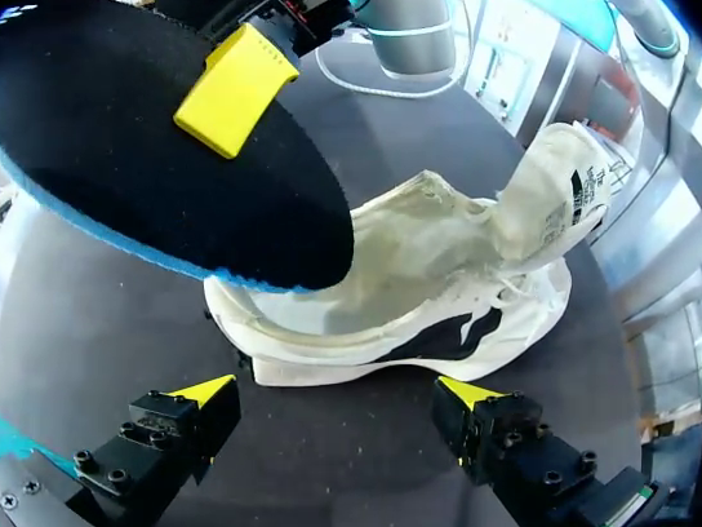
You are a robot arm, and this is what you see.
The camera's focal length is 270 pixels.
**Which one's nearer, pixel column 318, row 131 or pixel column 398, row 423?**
Pixel column 398, row 423.

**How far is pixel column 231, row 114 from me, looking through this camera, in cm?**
Roughly 6.3 centimetres.

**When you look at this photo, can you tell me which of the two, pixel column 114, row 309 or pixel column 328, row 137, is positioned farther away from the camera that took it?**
Pixel column 328, row 137.

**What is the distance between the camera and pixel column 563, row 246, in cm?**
Roughly 8.6 centimetres.

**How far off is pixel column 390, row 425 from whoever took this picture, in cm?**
Roughly 17.1 centimetres.

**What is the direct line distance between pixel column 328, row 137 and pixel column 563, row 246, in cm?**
Roughly 32.6 centimetres.

